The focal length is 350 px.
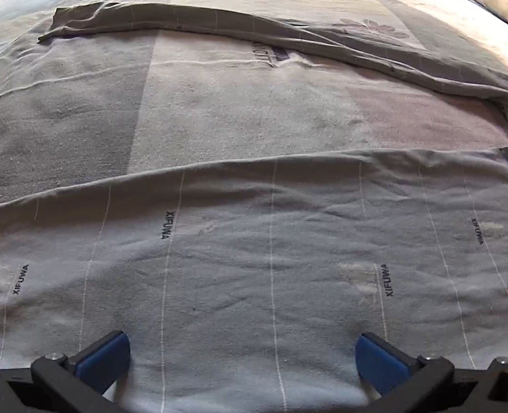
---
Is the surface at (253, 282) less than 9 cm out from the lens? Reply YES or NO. NO
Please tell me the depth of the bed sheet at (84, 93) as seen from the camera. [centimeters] 26.7
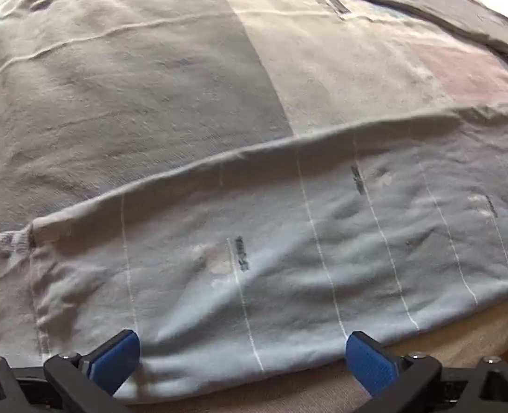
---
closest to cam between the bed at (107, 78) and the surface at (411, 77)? bed at (107, 78)
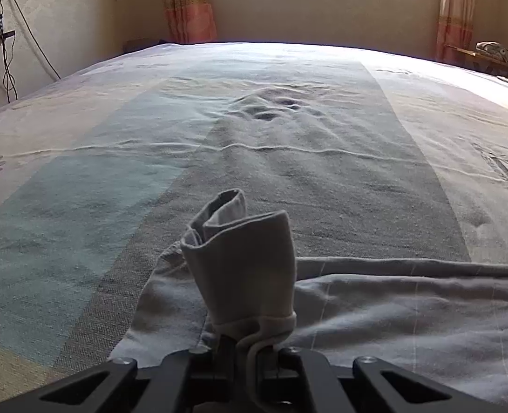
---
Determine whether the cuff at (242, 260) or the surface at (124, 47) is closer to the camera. cuff at (242, 260)
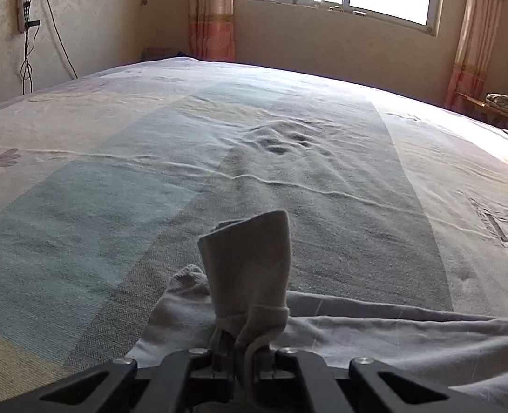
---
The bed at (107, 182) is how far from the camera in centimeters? 34.2
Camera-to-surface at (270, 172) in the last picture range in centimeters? 39.7
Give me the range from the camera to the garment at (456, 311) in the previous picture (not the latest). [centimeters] 16.9
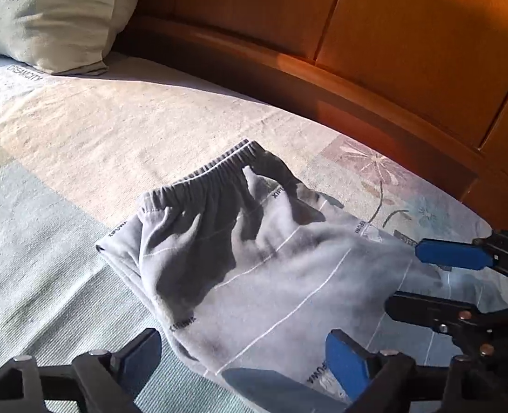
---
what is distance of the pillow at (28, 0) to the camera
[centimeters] 37.3
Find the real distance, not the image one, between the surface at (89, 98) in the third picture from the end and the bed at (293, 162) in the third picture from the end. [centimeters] 49.2
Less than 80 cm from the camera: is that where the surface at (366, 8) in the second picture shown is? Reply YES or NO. YES
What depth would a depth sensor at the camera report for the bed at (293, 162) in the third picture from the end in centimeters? 31.9
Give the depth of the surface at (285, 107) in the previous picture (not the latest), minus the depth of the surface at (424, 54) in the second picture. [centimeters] 39.9
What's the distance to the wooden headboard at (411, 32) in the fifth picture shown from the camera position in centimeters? 38.3
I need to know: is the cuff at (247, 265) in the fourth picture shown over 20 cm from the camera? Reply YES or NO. NO
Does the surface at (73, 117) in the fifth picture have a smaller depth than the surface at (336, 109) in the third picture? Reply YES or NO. YES
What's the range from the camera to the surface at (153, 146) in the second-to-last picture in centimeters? 43.7
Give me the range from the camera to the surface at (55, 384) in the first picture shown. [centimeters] 6.8
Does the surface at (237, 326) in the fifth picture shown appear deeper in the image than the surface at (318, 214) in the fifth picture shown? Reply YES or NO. NO
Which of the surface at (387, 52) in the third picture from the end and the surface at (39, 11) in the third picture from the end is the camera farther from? surface at (387, 52) in the third picture from the end
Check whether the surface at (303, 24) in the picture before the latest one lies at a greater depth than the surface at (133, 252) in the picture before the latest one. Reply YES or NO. YES
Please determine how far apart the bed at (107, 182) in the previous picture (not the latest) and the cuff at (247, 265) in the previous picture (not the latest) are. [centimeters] 26.8
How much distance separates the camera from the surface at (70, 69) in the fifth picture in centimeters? 45.6
